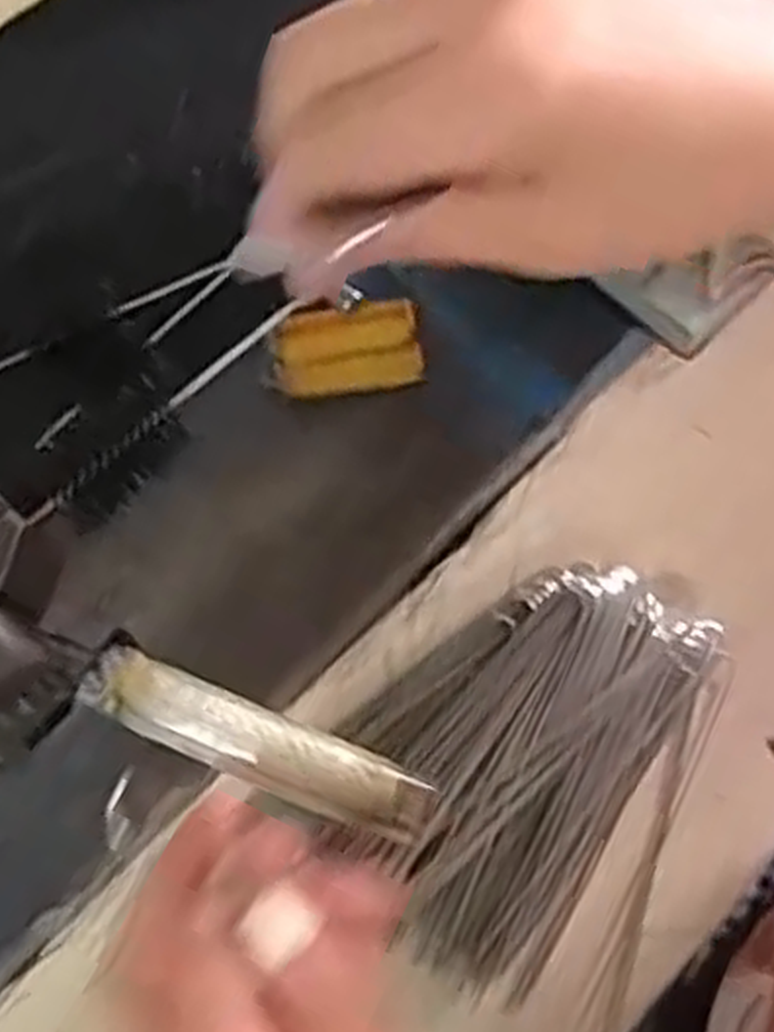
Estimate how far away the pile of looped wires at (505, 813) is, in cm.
40.2
